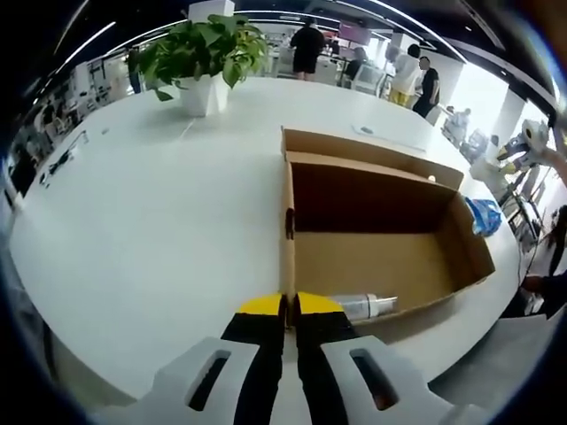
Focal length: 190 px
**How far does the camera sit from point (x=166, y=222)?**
About 22.3 centimeters.

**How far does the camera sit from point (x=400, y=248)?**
About 24.3 centimeters.

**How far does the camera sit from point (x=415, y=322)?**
About 17.2 centimeters.

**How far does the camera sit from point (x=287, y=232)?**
About 13.7 centimeters.

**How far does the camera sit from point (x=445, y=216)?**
About 24.6 centimeters.

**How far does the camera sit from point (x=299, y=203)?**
About 22.1 centimeters.

